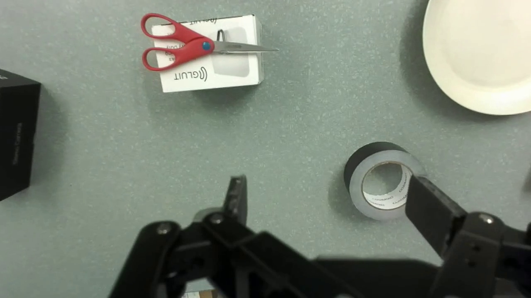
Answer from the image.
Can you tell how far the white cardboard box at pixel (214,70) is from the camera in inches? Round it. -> Around 16 in.
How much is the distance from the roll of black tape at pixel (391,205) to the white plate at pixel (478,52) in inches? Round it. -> Around 10 in.
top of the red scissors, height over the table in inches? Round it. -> Around 4 in.
